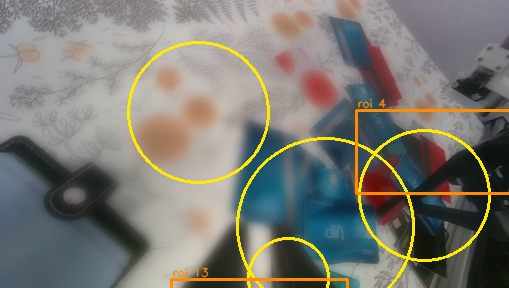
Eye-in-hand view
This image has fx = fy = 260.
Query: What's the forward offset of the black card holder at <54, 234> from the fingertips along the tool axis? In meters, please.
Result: 0.032
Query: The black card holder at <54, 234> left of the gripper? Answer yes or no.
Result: Yes.
